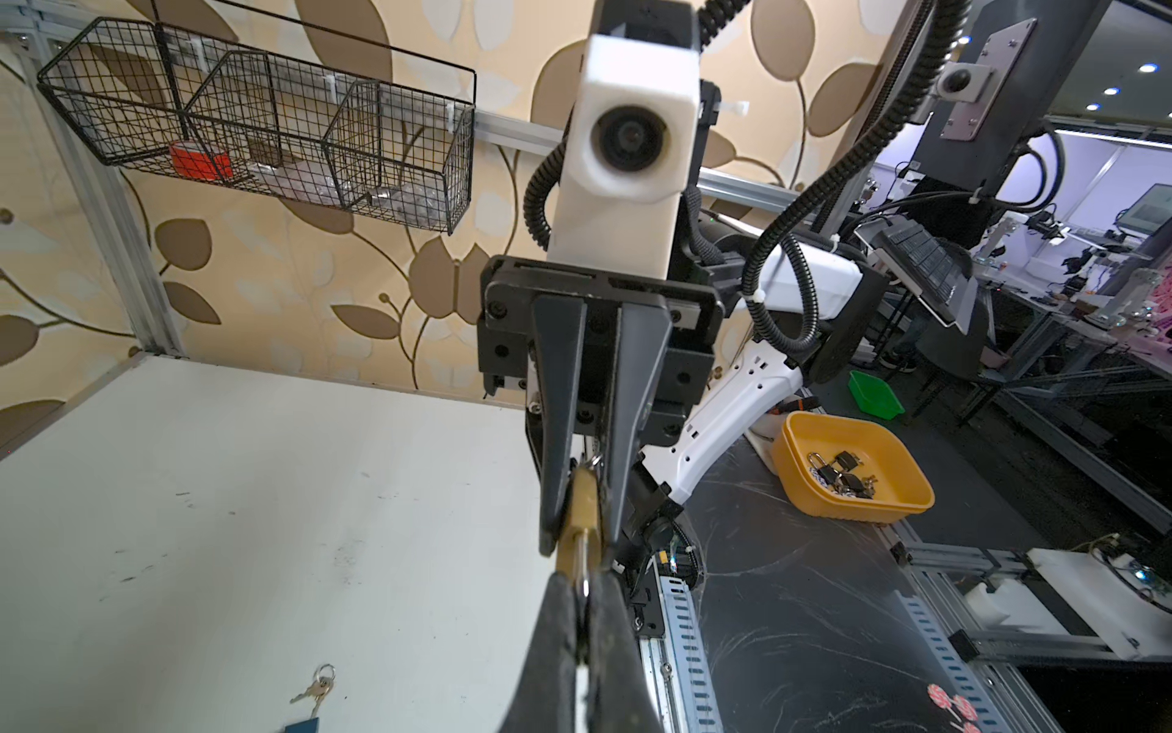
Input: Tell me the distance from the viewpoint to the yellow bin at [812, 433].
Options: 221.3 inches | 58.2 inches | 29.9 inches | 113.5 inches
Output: 29.9 inches
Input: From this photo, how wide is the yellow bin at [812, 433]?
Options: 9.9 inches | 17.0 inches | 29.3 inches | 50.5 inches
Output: 9.9 inches
